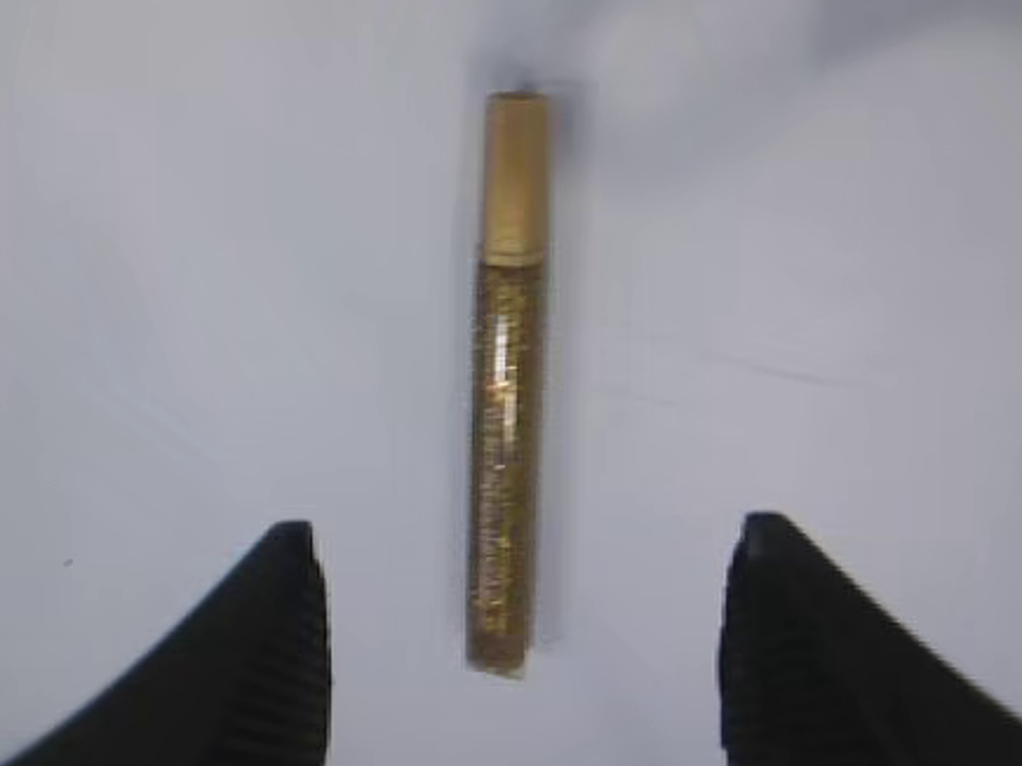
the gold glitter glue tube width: 1.4 cm
